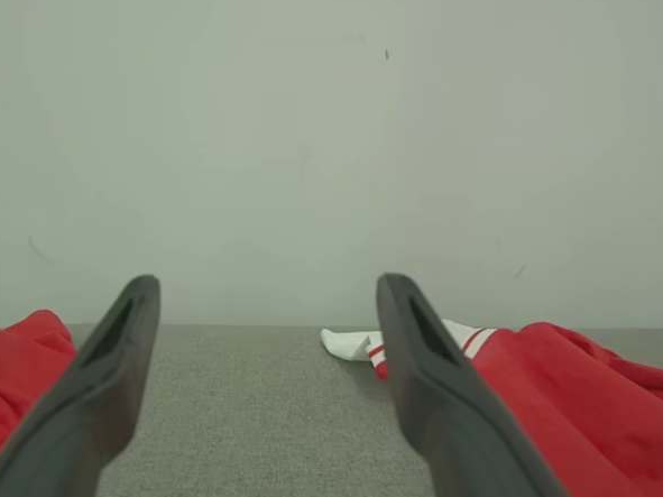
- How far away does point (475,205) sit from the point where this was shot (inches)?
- 26.0 inches
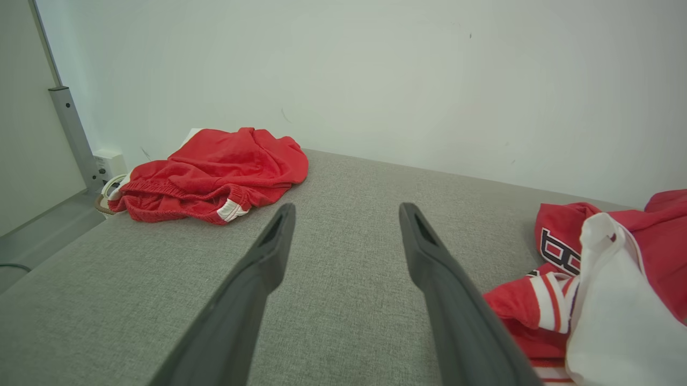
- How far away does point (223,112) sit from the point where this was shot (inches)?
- 26.9 inches
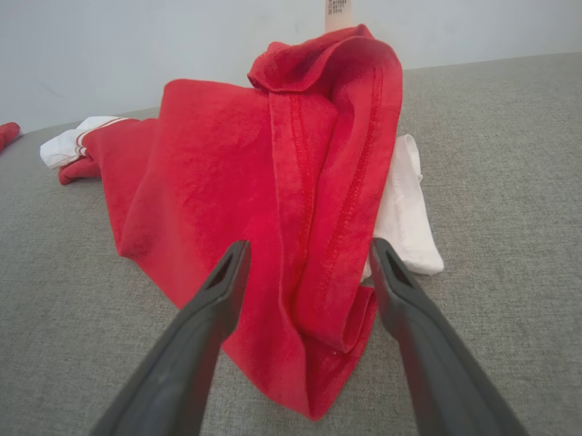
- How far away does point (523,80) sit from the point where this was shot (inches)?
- 10.4 inches
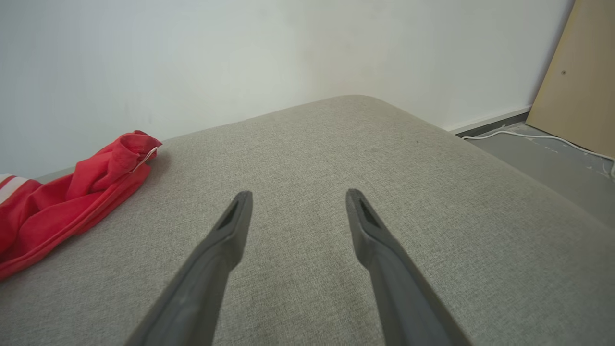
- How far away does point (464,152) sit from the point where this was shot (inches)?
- 10.5 inches
